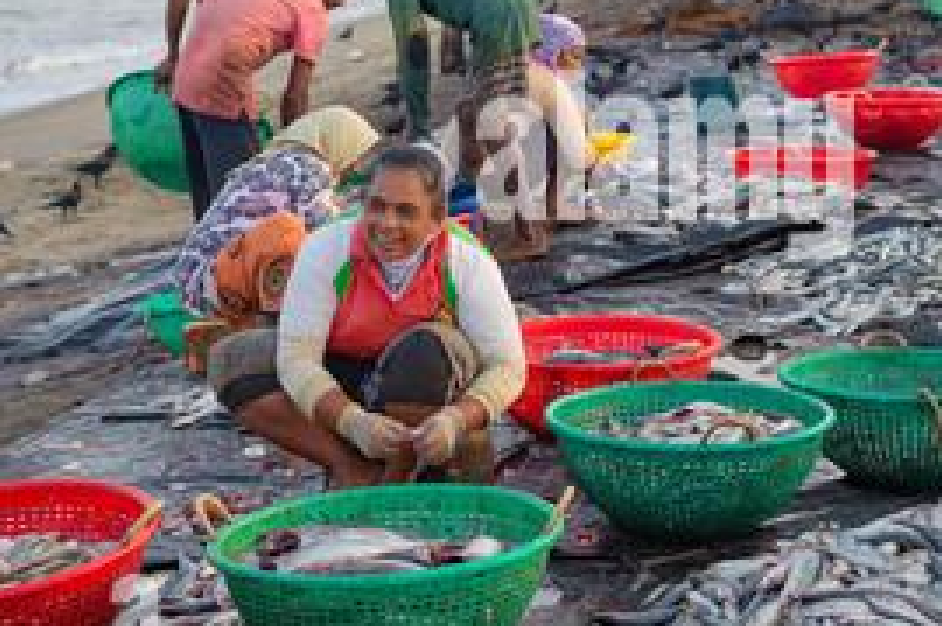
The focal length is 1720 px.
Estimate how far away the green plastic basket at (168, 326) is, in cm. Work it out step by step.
Edges: (143, 300), (184, 352)
Actual span ≈ 27.5 cm
Span in the image = sqrt((184 - 143)^2 + (352 - 300)^2) = 66 px
Distance from the camera = focal length * actual span / span in the image = 1720 * 27.5 / 66 = 716.7 cm
